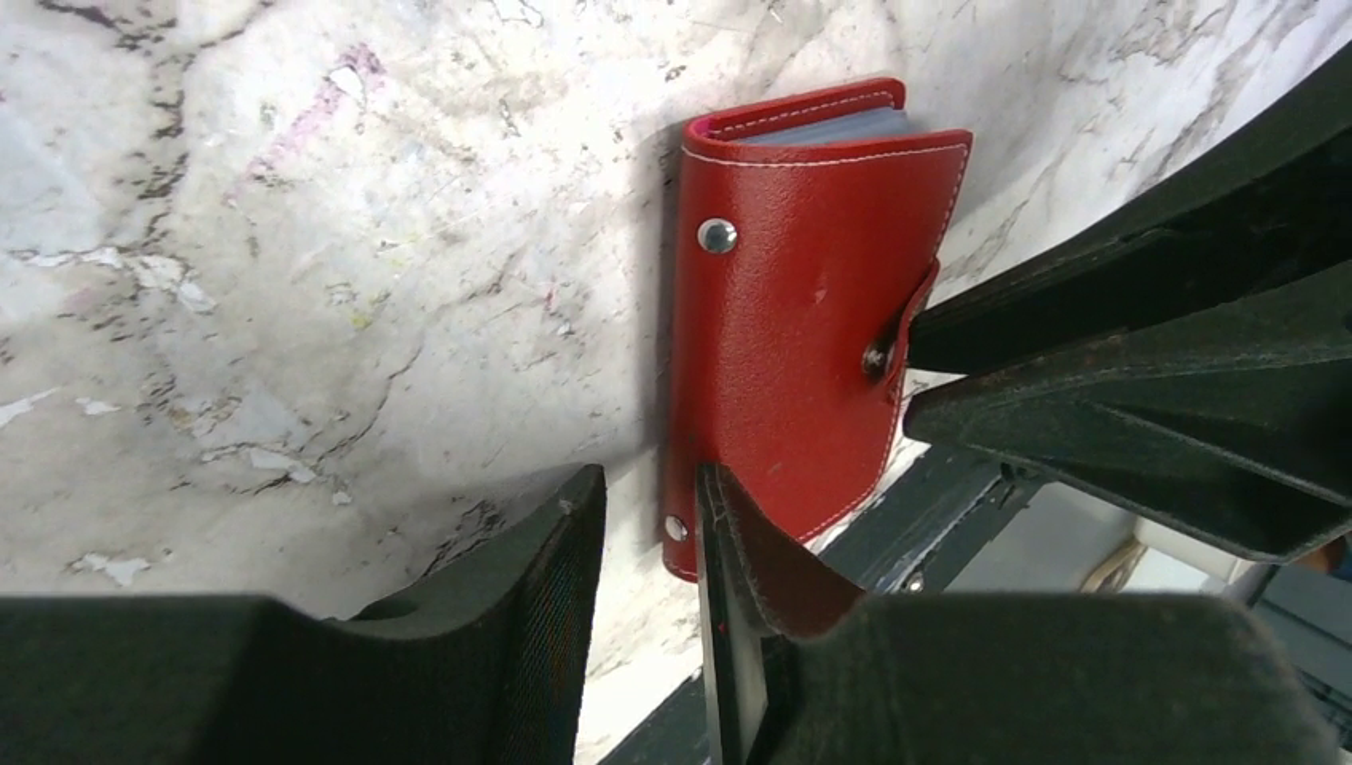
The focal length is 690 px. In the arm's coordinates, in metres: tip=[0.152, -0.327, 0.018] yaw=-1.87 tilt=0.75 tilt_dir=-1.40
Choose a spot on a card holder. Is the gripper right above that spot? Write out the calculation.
Card holder: pixel (818, 195)
Where the gripper would land: (624, 458)
Error right in the image ≈ 0.031 m
Error up in the image ≈ 0.058 m
Image right, in the arm's axes = (cos(yaw), sin(yaw)) = (cos(-1.87), sin(-1.87)) = (-0.295, -0.956)
Image up, in the arm's axes = (-sin(yaw), cos(yaw)) = (0.956, -0.295)
Move = error right · image right + error up · image up = 0.031 · (-0.295, -0.956) + 0.058 · (0.956, -0.295) = (0.046, -0.047) m
New position = tip + move = (0.152, -0.327) + (0.046, -0.047) = (0.198, -0.374) m
Length of the move = √(0.046² + (-0.047)²) = 0.066 m
Lined up (within 0.02 m)? 0.066 ≥ 0.02, so no
